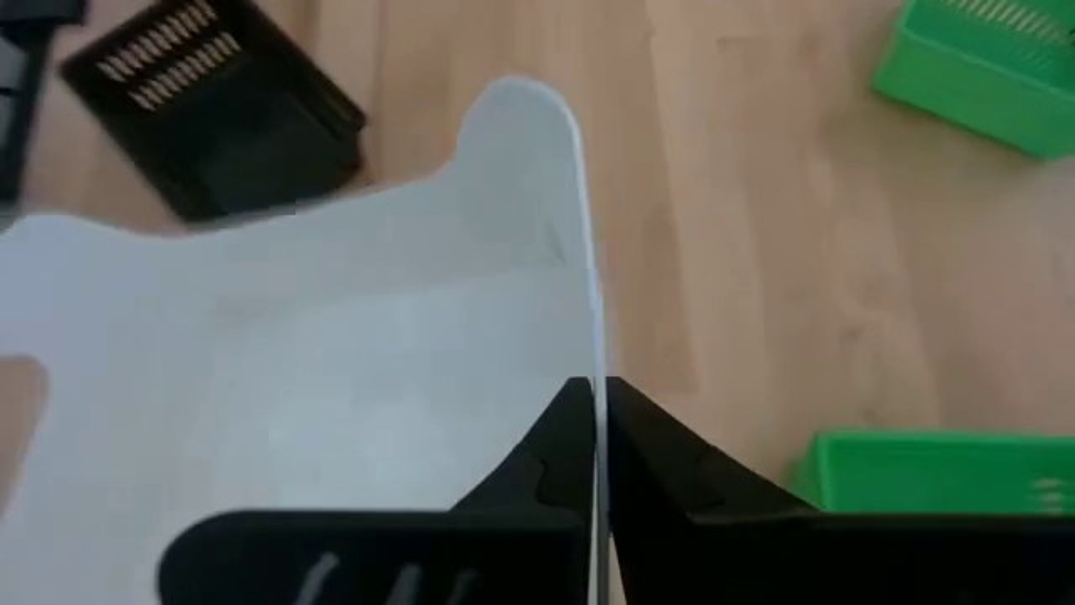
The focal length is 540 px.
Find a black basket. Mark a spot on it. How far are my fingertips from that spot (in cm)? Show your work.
Where the fingertips would meet: at (593, 397), depth: about 10.9 cm
Black basket: at (229, 118), depth: about 35.5 cm
Ahead = object depth - fingertip depth = 35.5 - 10.9 = 24.6 cm
Right of the fingertips: about -21.6 cm
Down from the fingertips: about -14.1 cm
Total distance = sqrt(ahead^2 + right^2 + down^2) = sqrt(24.6^2 + (-21.6)^2 + (-14.1)^2) = 35.6 cm
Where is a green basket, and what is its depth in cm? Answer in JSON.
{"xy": [980, 78], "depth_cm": 31.6}
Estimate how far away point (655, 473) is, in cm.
6.7
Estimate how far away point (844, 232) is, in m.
0.335
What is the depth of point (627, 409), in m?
0.087
